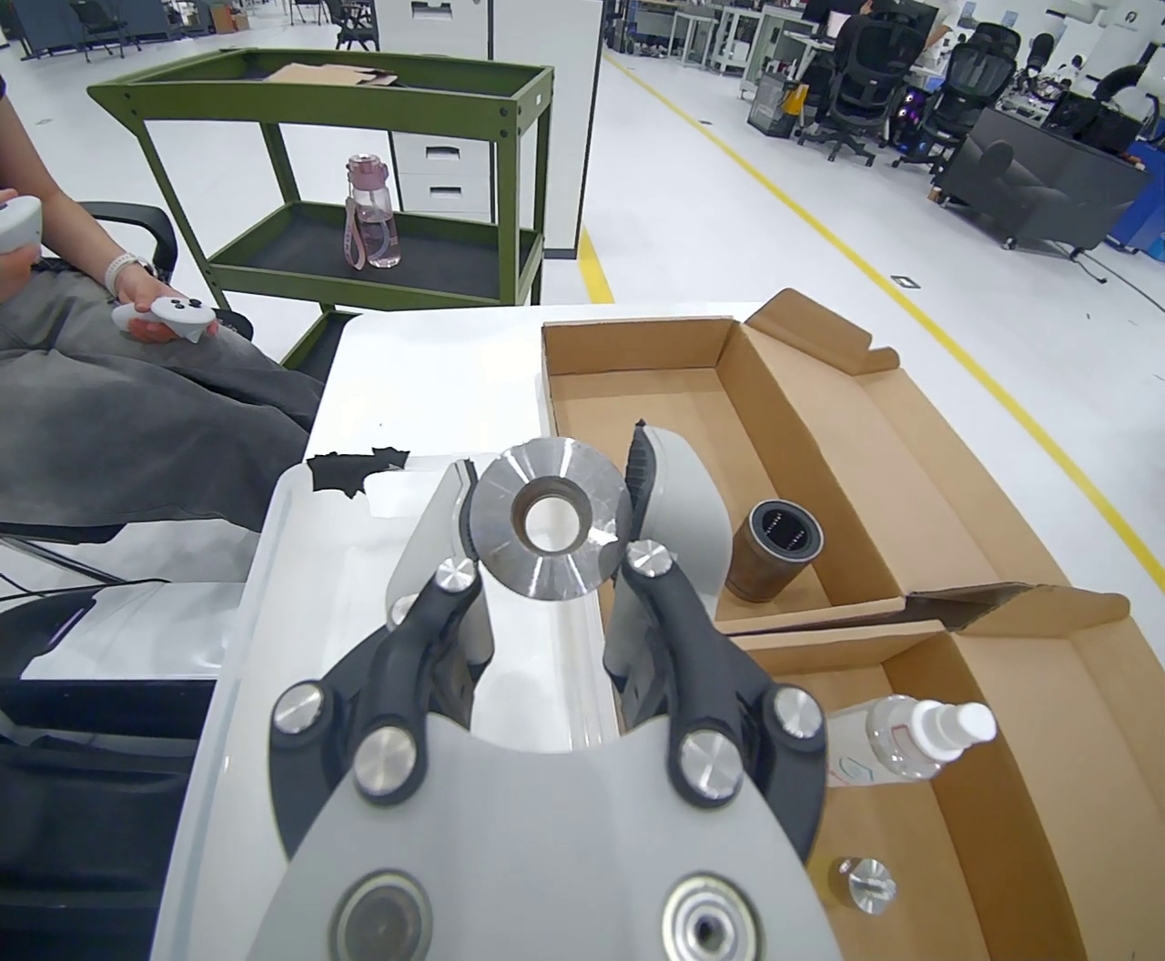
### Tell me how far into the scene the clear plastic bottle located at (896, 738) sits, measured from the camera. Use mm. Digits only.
191

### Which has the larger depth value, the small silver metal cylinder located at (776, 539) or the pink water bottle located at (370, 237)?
pink water bottle

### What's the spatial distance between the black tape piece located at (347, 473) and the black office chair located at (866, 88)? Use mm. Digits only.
4425

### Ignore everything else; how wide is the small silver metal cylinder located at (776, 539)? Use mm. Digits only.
50

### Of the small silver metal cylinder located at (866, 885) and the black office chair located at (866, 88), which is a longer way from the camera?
black office chair

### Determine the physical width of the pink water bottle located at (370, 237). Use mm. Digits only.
95

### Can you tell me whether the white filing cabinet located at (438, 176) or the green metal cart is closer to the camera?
green metal cart

